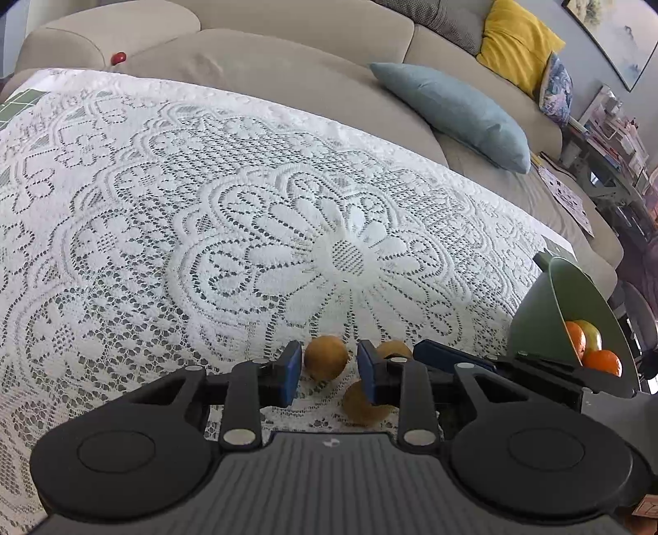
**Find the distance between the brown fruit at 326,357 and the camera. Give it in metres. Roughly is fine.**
0.16 m

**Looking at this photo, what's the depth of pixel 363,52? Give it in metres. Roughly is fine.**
0.89 m

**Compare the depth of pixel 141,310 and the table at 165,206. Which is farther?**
the table at 165,206

